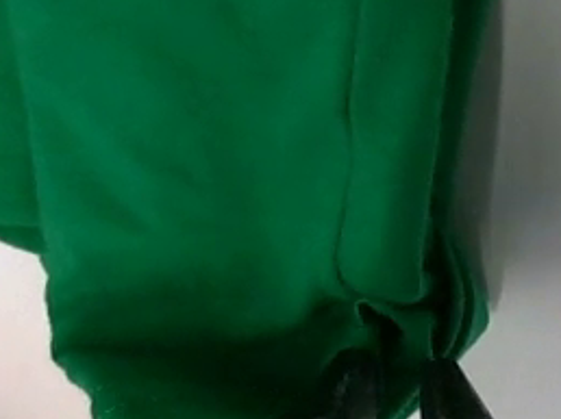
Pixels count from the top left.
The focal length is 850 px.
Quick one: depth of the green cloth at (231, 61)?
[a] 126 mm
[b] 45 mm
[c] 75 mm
a
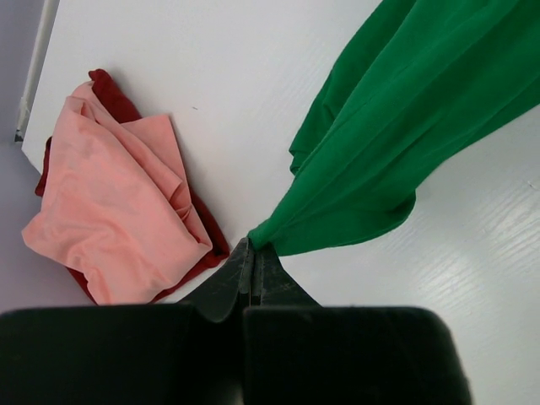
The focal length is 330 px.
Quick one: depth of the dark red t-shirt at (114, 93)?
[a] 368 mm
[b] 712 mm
a
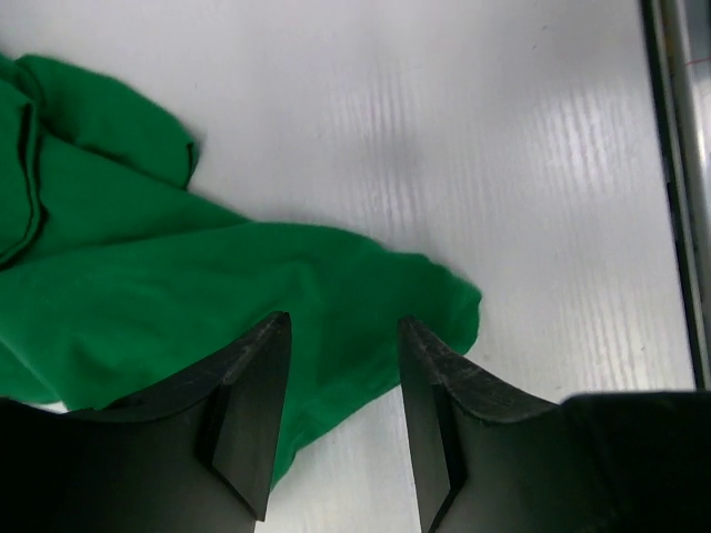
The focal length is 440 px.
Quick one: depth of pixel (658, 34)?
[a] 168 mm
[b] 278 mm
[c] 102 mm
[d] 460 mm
a
